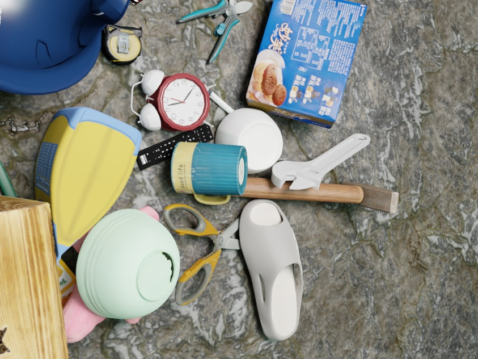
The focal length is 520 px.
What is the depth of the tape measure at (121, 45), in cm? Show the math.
Edges: (101, 45), (141, 45)
Actual size across the view ~ 6.2 cm
Size in pixels = 141 - 101 = 40 px
Distance = focal length * actual size / size in pixels = 520 * 6.2 / 40 = 80.6 cm
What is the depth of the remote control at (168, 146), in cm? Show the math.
Edges: (136, 162), (211, 130)
Actual size across the view ~ 13.5 cm
Size in pixels = sqrt((211 - 136)**2 + (162 - 130)**2) = 82 px
Distance = focal length * actual size / size in pixels = 520 * 13.5 / 82 = 85.6 cm
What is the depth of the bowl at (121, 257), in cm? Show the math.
Edges: (127, 208), (127, 319)
Actual size across the view ~ 14.7 cm
Size in pixels = 319 - 208 = 111 px
Distance = focal length * actual size / size in pixels = 520 * 14.7 / 111 = 68.9 cm
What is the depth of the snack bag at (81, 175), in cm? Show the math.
Edges: (117, 119), (56, 261)
Actual size across the view ~ 21.2 cm
Size in pixels = sqrt((117 - 56)**2 + (261 - 119)**2) = 155 px
Distance = focal length * actual size / size in pixels = 520 * 21.2 / 155 = 71.1 cm
